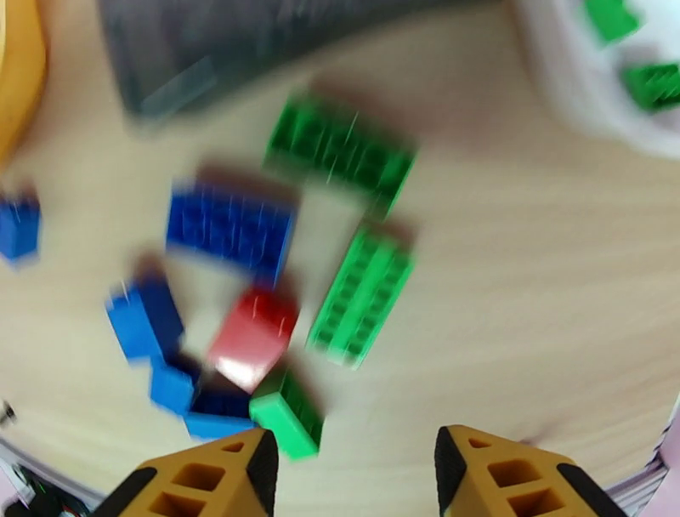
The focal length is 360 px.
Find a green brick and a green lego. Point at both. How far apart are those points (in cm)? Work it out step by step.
Green brick: pixel (374, 271), depth ≈ 16.9 cm
Green lego: pixel (326, 140), depth ≈ 15.2 cm
Offset in the image plane ≈ 6.2 cm
Depth offset = 16.9 - 15.2 = 1.7 cm
Distance = sqrt(offset in the image plane^2 + depth offset^2) = sqrt(6.2^2 + 1.7^2) = 6.4 cm
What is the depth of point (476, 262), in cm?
18.5
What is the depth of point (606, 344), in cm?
19.8
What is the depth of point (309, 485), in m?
0.236
